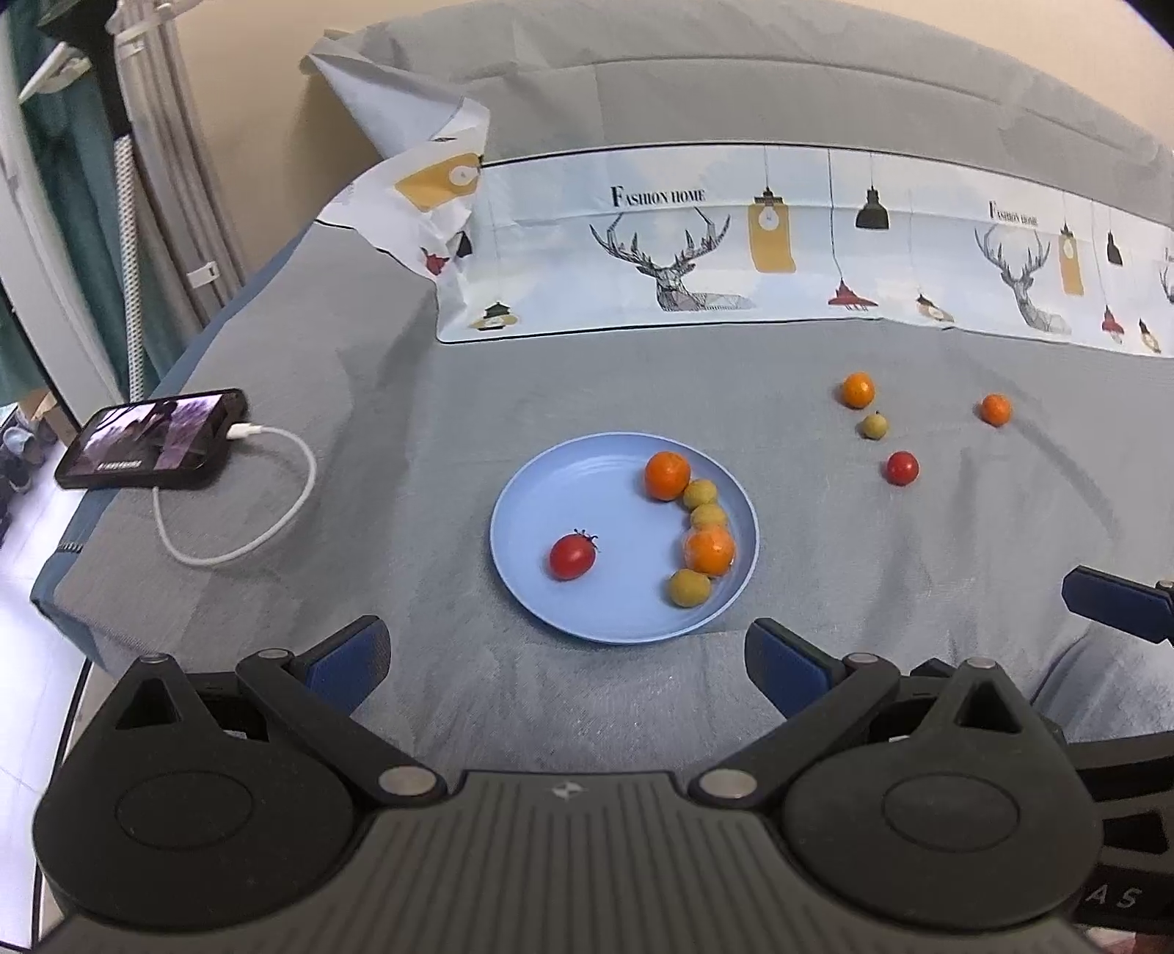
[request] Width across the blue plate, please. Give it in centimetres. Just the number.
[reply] 19.5
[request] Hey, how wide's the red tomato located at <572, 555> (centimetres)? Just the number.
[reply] 3.2
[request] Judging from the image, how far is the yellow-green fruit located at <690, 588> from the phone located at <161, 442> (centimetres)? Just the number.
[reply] 35.8
